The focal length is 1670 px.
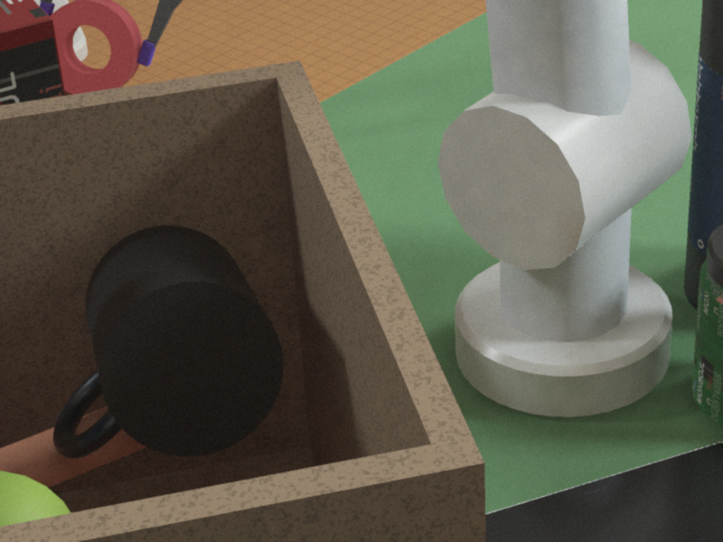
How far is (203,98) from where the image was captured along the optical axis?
75.8cm

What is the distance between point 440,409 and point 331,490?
5.2cm

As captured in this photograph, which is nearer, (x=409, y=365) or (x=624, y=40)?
(x=409, y=365)

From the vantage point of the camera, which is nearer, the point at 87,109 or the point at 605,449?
the point at 87,109

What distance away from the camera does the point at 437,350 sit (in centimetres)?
95.0

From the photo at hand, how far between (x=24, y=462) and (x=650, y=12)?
0.731 metres

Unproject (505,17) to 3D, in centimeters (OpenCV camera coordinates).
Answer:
(7.0, -12.2, 80.6)

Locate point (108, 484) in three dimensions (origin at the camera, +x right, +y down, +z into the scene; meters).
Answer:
(-0.131, 0.111, 0.864)

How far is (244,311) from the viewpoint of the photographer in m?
0.691

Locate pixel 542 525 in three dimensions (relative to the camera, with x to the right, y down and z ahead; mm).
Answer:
(88, 124, 813)

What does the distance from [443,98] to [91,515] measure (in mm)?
730

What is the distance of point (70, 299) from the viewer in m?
0.799

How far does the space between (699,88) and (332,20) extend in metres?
2.456

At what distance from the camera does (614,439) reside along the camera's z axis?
877 mm

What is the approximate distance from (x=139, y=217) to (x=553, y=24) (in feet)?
0.710

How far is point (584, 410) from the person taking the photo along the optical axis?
886 mm

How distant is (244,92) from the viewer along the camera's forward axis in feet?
2.499

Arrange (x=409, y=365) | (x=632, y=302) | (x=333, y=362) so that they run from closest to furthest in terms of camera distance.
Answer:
(x=409, y=365), (x=333, y=362), (x=632, y=302)

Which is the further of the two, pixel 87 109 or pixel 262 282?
pixel 262 282

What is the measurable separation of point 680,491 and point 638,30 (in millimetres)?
543

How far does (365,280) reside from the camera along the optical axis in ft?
2.031

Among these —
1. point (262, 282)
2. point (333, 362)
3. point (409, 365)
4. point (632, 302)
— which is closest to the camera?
point (409, 365)

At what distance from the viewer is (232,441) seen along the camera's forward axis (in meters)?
0.704
